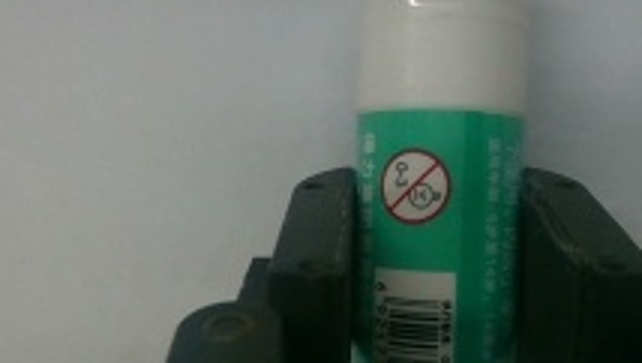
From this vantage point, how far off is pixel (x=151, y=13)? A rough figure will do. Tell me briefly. Depth: 12 centimetres.
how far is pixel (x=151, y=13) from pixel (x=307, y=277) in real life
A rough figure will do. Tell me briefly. Straight line: 7 centimetres.
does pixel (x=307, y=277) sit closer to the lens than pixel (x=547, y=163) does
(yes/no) yes
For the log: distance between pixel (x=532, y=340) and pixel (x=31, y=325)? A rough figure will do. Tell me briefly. Around 9 centimetres.
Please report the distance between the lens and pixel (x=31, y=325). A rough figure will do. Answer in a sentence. The camera is 13 centimetres from pixel (x=31, y=325).
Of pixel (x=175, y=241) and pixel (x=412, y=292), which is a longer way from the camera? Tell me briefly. Farther: pixel (x=175, y=241)
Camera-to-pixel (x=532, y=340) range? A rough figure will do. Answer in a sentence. Pixel (x=532, y=340) sits about 8 centimetres away.
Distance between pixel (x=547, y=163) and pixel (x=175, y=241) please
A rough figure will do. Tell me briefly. Best guess: 7 centimetres.
